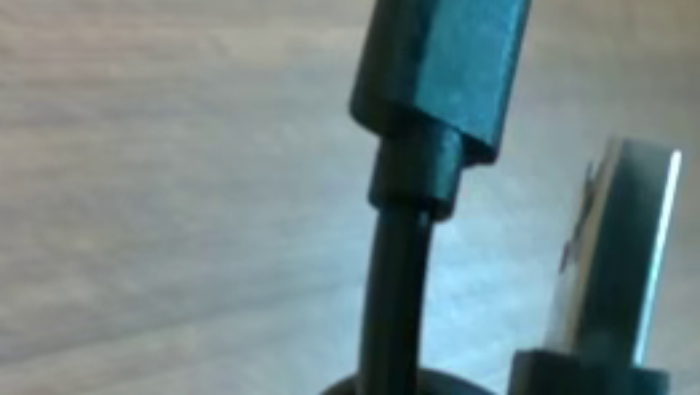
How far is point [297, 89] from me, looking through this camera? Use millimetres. 314 millimetres
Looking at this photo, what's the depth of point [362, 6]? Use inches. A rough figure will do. 13 inches
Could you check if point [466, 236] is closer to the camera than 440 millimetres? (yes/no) Yes
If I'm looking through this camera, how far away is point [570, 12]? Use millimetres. 391 millimetres
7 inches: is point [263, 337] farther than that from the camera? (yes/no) Yes
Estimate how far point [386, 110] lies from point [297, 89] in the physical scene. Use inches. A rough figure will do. 9 inches
